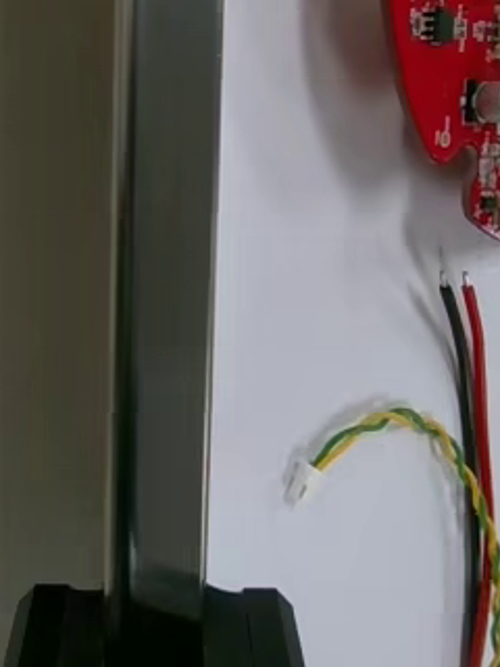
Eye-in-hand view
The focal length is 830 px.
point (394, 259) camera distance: 15.5 cm
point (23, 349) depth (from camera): 11.0 cm
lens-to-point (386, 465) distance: 16.3 cm
